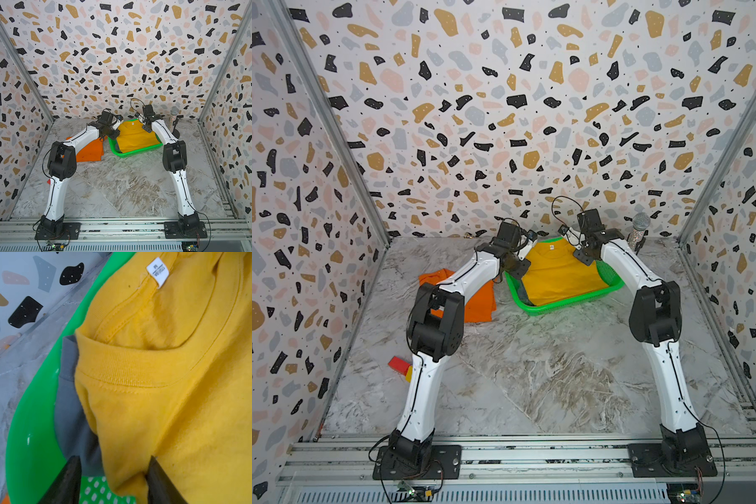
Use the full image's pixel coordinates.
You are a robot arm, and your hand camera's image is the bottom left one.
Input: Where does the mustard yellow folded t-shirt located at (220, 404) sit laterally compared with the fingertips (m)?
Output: right 0.075
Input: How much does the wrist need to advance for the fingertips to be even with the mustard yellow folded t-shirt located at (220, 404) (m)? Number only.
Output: 0.019
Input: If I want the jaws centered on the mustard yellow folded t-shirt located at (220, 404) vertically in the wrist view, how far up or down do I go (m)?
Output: up 0.030
